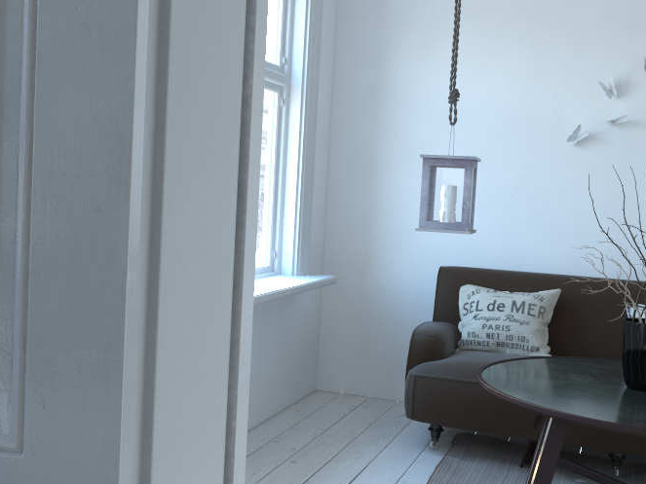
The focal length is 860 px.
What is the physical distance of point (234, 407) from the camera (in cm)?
132

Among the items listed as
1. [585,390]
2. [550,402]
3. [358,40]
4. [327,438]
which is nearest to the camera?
[550,402]

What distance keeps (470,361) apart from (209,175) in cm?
312

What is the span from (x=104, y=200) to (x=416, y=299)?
4.15m

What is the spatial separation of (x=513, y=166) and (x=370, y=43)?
110 centimetres

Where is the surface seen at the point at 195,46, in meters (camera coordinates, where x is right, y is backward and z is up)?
(-0.16, -1.10, 0.25)

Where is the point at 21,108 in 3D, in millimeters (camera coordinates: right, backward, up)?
(-350, -996, 155)

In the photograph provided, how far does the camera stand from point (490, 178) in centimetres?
487

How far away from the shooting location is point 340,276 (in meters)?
5.18

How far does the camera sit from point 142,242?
104cm

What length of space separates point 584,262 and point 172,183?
13.1 feet

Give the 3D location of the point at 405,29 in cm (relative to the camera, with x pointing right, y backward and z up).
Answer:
(48, -499, 122)

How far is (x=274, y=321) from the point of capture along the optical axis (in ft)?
14.9

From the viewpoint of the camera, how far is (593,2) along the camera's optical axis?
466 centimetres

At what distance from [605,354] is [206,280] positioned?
3.64 metres

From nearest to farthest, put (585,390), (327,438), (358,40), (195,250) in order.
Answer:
(195,250) → (585,390) → (327,438) → (358,40)

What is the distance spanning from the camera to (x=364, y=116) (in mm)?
5093

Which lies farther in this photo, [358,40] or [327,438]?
[358,40]

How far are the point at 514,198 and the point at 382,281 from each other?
90 cm

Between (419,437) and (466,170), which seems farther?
(419,437)

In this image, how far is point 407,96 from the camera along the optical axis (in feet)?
16.4

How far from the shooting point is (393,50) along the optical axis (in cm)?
502

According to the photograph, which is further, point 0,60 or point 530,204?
point 530,204
